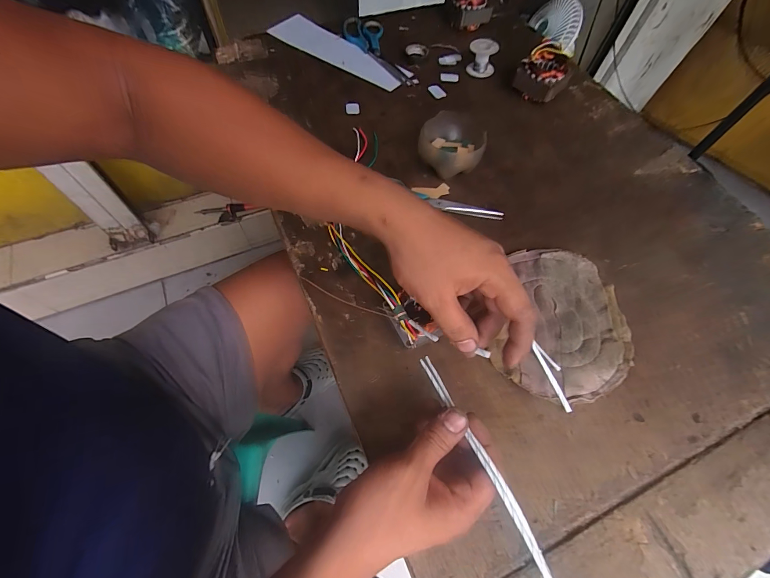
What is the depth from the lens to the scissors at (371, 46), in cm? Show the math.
Opposite edges: (342, 26), (415, 82)
Physical size across the line of sight ≈ 17.6 cm
Apparent size = √((415 − 342)² + (82 − 26)²) = 92 px
Focal length ≈ 340 px
Depth = focal length × physical size / apparent size = 340 × 17.6 / 92 = 65.0 cm
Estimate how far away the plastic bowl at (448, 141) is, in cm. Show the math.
Opposite edges: (417, 143), (487, 143)
Physical size across the line of sight ≈ 10.1 cm
Apparent size = 487 − 417 = 70 px
Depth = focal length × physical size / apparent size = 340 × 10.1 / 70 = 49.1 cm
